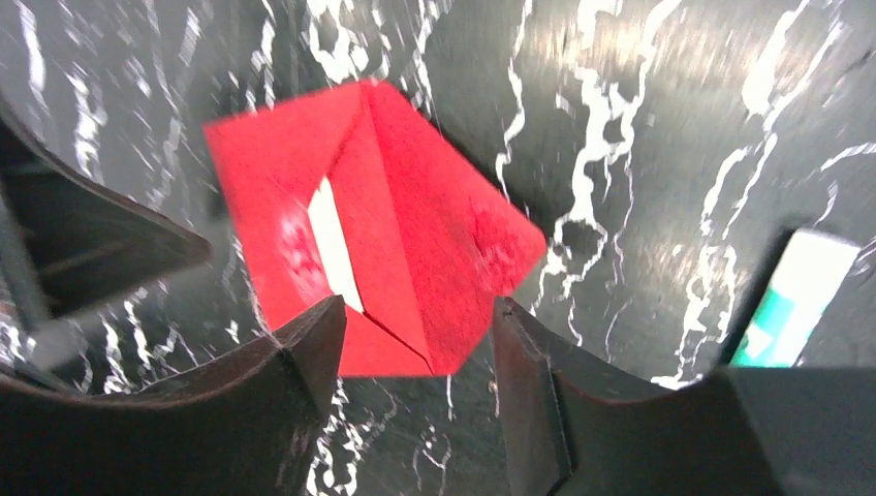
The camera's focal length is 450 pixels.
gripper tip distance to the teal glue stick at pixel 819,255 = 15 centimetres
